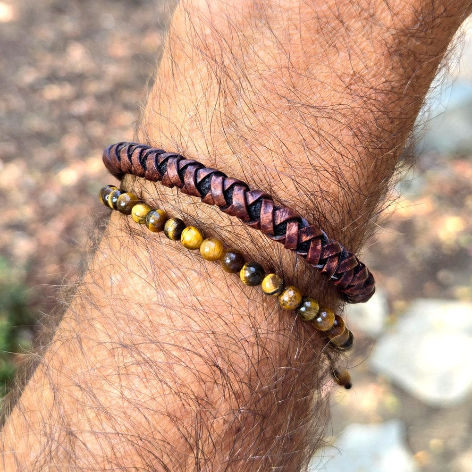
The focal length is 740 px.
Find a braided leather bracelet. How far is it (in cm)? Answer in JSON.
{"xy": [246, 212], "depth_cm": 18.6}
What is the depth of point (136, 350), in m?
0.191
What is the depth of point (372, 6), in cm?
19.7
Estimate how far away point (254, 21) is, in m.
0.200
